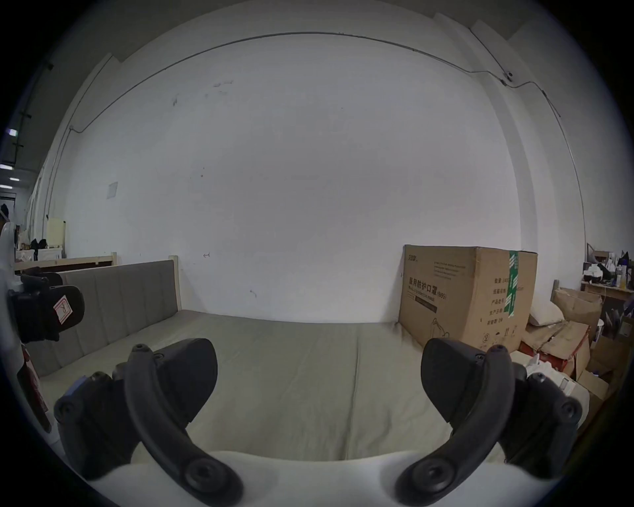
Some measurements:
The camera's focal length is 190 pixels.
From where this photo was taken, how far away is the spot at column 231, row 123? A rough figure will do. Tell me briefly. About 1062 millimetres from the camera.
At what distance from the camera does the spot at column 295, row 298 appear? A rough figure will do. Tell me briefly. About 1118 millimetres from the camera.
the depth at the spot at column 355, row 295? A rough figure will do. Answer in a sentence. Its depth is about 1120 millimetres.
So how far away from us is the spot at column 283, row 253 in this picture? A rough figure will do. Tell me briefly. Somewhere near 1109 millimetres.
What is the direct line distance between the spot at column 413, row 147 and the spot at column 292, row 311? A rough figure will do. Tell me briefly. Looks like 1379 millimetres.
